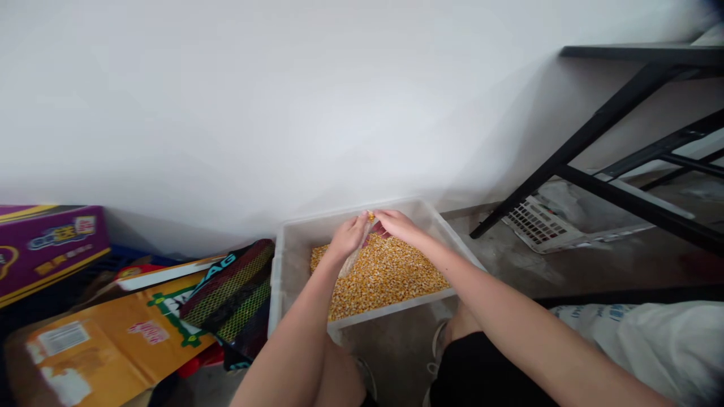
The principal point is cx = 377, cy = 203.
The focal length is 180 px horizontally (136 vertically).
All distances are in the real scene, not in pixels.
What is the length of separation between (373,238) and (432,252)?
0.47 meters

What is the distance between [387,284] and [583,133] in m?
0.69

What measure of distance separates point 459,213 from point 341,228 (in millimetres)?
742

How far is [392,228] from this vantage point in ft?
1.09

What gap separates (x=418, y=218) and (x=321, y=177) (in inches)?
16.51

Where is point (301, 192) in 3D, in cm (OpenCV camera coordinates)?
(-22.0, -4.1, 51.5)

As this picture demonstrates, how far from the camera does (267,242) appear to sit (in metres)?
0.58

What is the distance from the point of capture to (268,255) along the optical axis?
563 millimetres

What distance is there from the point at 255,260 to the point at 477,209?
0.97m

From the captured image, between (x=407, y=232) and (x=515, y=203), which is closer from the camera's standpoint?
(x=407, y=232)

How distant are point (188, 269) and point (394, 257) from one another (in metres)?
0.58

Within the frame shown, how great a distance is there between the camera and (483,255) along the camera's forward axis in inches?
30.62

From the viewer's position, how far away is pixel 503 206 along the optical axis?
1.945 feet

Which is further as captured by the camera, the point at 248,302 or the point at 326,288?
the point at 248,302

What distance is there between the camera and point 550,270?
744mm

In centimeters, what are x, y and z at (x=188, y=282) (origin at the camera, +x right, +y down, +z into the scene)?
(-48.6, 26.7, 45.9)

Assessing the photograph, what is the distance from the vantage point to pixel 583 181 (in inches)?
15.70

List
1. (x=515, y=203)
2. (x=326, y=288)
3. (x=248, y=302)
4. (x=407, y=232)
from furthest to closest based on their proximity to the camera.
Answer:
(x=515, y=203)
(x=248, y=302)
(x=407, y=232)
(x=326, y=288)

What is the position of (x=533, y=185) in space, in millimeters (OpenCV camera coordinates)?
(428, -66, 491)

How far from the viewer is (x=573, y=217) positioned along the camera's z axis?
0.65 metres

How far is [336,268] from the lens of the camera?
0.953 ft

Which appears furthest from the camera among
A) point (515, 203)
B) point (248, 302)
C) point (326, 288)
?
point (515, 203)
